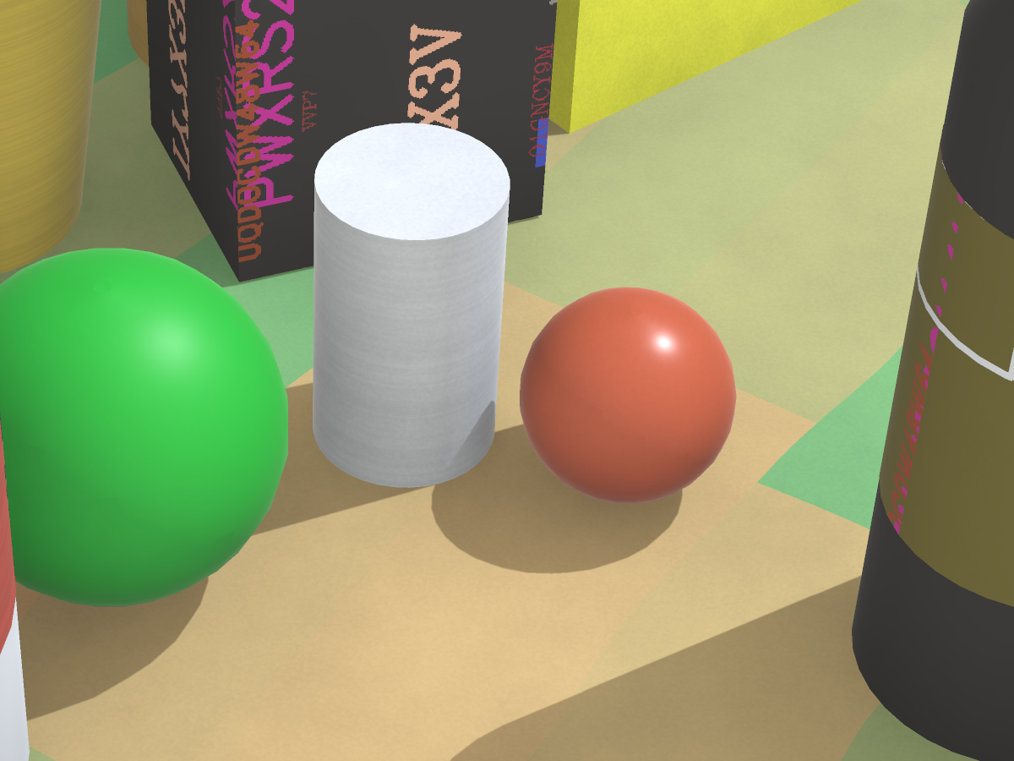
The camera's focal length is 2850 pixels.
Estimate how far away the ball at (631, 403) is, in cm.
55.4
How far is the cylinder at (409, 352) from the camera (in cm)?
57.2
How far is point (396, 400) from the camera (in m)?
0.557
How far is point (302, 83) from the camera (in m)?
0.591
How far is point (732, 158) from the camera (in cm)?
66.3
